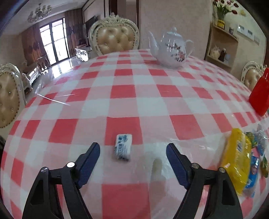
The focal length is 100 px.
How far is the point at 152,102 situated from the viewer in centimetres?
20.5

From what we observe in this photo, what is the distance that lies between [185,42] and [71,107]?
0.437 meters

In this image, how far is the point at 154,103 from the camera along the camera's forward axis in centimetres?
20.5

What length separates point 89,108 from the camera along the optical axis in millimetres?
192

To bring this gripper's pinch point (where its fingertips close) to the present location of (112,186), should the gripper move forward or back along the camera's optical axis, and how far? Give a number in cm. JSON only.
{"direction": "back", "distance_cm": 2.8}

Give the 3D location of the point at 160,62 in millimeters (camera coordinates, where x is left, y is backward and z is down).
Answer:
(-105, -343, -202)

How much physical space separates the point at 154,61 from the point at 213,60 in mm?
828

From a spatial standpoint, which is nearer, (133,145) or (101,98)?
(133,145)

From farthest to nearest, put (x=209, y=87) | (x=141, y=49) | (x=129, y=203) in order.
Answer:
(x=141, y=49) → (x=209, y=87) → (x=129, y=203)

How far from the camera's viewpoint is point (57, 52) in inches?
111.27

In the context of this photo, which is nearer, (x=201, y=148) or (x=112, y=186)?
(x=112, y=186)

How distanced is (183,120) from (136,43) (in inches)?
41.79

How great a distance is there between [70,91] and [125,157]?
22.7cm

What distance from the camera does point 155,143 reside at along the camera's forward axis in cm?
14.5

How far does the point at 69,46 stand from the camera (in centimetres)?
296.4

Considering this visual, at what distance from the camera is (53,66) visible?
2.982 meters

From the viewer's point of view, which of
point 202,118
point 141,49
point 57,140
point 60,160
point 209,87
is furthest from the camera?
point 141,49

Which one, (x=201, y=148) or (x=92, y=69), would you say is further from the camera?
(x=92, y=69)

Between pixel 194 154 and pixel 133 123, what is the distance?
109mm

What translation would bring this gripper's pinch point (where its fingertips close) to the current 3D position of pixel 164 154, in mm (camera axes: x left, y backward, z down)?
(-43, -2, 18)

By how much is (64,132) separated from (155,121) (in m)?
0.160

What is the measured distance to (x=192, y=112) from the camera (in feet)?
0.617

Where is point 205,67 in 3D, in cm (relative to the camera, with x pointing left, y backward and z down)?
(-40.5, -43.2, -27.7)

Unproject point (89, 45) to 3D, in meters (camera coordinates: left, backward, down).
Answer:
(1.450, -2.628, -2.323)

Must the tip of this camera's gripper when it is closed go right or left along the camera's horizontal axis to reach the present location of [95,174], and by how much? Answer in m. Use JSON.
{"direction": "left", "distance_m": 0.047}

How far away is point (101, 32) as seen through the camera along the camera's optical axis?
671mm

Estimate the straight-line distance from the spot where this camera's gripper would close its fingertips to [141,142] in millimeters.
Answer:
19
